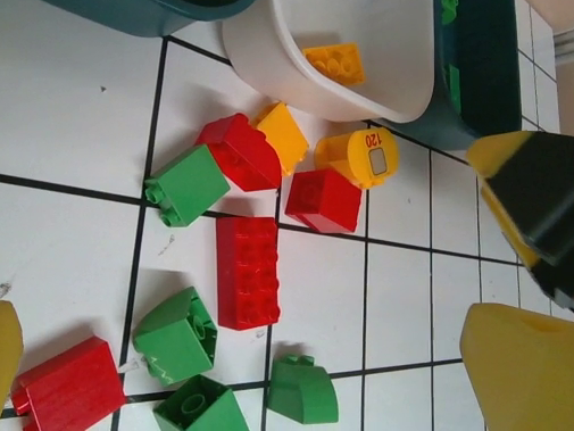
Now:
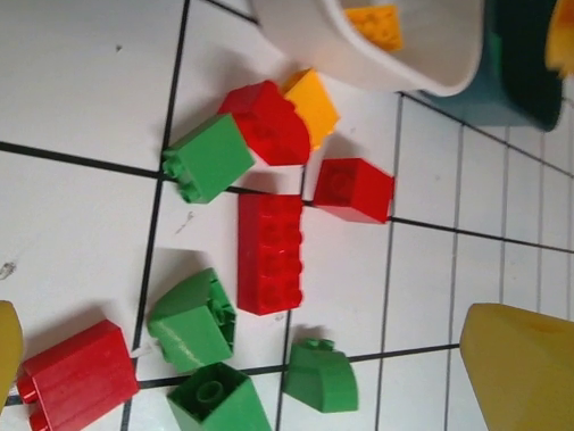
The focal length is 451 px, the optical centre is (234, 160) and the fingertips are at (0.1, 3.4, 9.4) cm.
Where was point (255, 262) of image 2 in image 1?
[233, 280]
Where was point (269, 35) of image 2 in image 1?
[241, 74]
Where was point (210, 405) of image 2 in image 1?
[193, 415]
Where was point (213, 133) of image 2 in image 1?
[190, 162]
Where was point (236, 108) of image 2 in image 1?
[211, 139]
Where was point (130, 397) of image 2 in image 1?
[117, 408]
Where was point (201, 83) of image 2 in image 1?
[179, 118]
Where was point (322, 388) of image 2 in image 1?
[302, 401]
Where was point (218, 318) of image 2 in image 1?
[199, 333]
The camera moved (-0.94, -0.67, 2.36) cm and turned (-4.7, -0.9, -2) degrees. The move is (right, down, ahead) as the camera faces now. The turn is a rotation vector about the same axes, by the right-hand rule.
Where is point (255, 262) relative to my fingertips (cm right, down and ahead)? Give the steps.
Match in image 1: (233, 280)
Lens distortion: small
With the camera's turn undone = (233, 280) rotated by (4.7, 0.9, 2) degrees = (237, 241)
Shift in y = 241 − 262 = -21 px
Pixels from centre = 241 − 160 = 81 px
Depth = (focal length × move down − pixels from centre × move ahead) / shift = (451 × (-0.67) − 81 × 2.36) / (-21) = (-302.17 − 191.16) / (-21) = -493.33 / (-21) = 23.5 cm
Right of the camera = (x − centre x) × depth / focal length = (255 − 234) × 23.5 / 451 = 1.1 cm
Down from the camera = (y − centre y) × depth / focal length = (262 − 160) × 23.5 / 451 = 5.3 cm
From the fingertips = (right, down, depth) − fingertips = (1.1, 5.3, 23.5) − (0.1, 3.4, 9.4) = (1.0, 1.9, 14.1) cm
Would closing now pinch that exact spot? no
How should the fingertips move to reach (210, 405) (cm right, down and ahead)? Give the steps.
Match in image 1: (193, 415)
Lens distortion: small
With the camera's turn undone = (193, 415) rotated by (4.7, 0.9, 2) degrees = (194, 367)
Shift in y = 367 − 405 = -38 px
Pixels from centre = 367 − 160 = 207 px
Depth = (focal length × move down − pixels from centre × move ahead) / shift = (451 × (-0.67) − 207 × 2.36) / (-38) = (-302.17 − 488.52) / (-38) = -790.69 / (-38) = 20.8 cm
Right of the camera = (x − centre x) × depth / focal length = (210 − 234) × 20.8 / 451 = -1.1 cm
Down from the camera = (y − centre y) × depth / focal length = (405 − 160) × 20.8 / 451 = 11.3 cm
From the fingertips = (right, down, depth) − fingertips = (-1.1, 11.3, 20.8) − (0.1, 3.4, 9.4) = (-1.2, 7.9, 11.4) cm
Would closing now pinch that exact spot? no
